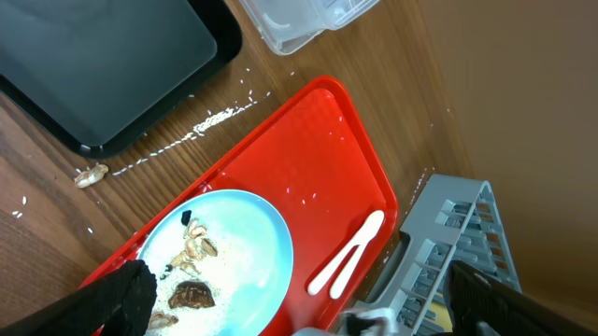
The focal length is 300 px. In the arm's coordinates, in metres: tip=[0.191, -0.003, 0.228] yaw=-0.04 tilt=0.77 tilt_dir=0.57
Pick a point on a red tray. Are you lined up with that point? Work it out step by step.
Red tray: pixel (304, 161)
Going straight down, the gripper lands at: (137, 192)
Error right in the image: about 0.202 m
Error up in the image: about 0.028 m
Image right, in the arm's axes = (cos(yaw), sin(yaw)) = (cos(-0.04), sin(-0.04)) = (0.999, -0.040)
Image up, in the arm's axes = (-sin(yaw), cos(yaw)) = (0.040, 0.999)
Move = error right * image right + error up * image up = 0.202 * (0.999, -0.040) + 0.028 * (0.040, 0.999) = (0.203, 0.020) m
New position = tip + move = (0.191, -0.003) + (0.203, 0.020) = (0.394, 0.017) m
Distance to move = sqrt(0.203^2 + 0.020^2) = 0.204 m
Lined up (within 0.02 m)? 0.204 >= 0.02, so no
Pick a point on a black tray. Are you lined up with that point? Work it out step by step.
Black tray: pixel (215, 14)
Going straight down, the gripper lands at: (137, 192)
Error right in the image: about 0.066 m
Error up in the image: about 0.176 m
Image right, in the arm's axes = (cos(yaw), sin(yaw)) = (cos(-0.04), sin(-0.04)) = (0.999, -0.040)
Image up, in the arm's axes = (-sin(yaw), cos(yaw)) = (0.040, 0.999)
Move = error right * image right + error up * image up = 0.066 * (0.999, -0.040) + 0.176 * (0.040, 0.999) = (0.073, 0.173) m
New position = tip + move = (0.191, -0.003) + (0.073, 0.173) = (0.264, 0.170) m
Distance to move = sqrt(0.073^2 + 0.173^2) = 0.188 m
Lined up (within 0.02 m)? 0.188 >= 0.02, so no
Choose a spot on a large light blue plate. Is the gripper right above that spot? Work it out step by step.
Large light blue plate: pixel (234, 209)
Going straight down, the gripper lands at: (137, 192)
Error right in the image: about 0.095 m
Error up in the image: about -0.024 m
Image right, in the arm's axes = (cos(yaw), sin(yaw)) = (cos(-0.04), sin(-0.04)) = (0.999, -0.040)
Image up, in the arm's axes = (-sin(yaw), cos(yaw)) = (0.040, 0.999)
Move = error right * image right + error up * image up = 0.095 * (0.999, -0.040) + (-0.024) * (0.040, 0.999) = (0.094, -0.028) m
New position = tip + move = (0.191, -0.003) + (0.094, -0.028) = (0.285, -0.031) m
Distance to move = sqrt(0.094^2 + (-0.028)^2) = 0.098 m
Lined up (within 0.02 m)? 0.098 >= 0.02, so no
